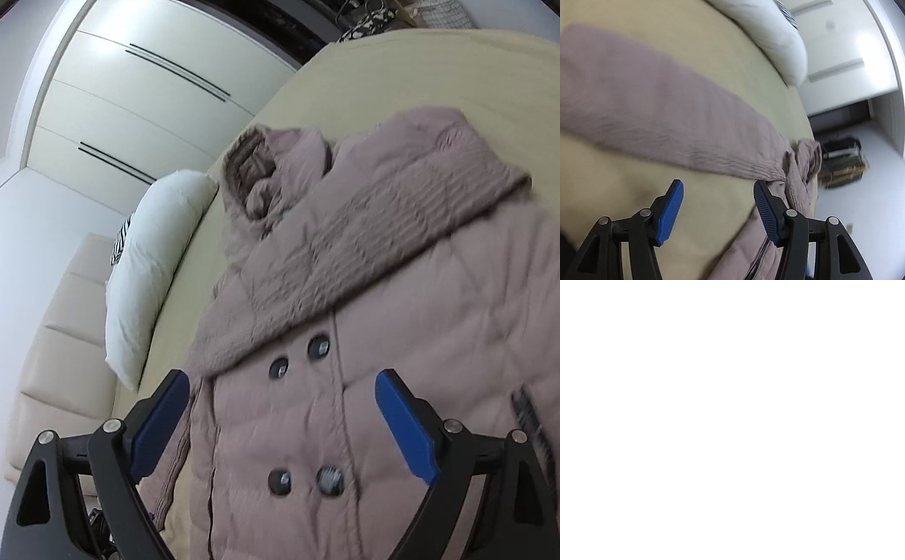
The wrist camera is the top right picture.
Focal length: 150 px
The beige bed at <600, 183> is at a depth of 79 millimeters.
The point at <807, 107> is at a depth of 2079 millimeters.
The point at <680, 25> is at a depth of 223 millimeters.
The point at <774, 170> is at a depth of 310 millimeters.
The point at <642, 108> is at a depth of 129 millimeters.
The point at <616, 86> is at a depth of 107 millimeters.
